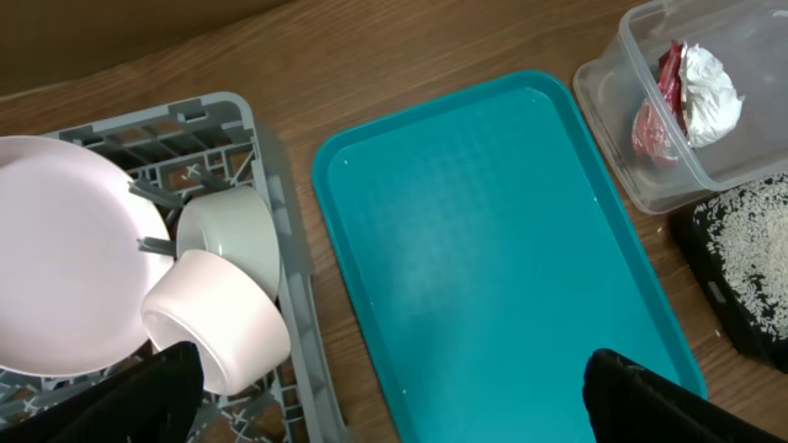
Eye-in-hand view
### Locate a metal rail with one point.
metal rail not visible

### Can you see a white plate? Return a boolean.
true

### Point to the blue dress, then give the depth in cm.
no blue dress visible

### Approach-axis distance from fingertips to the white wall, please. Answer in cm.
white wall not found

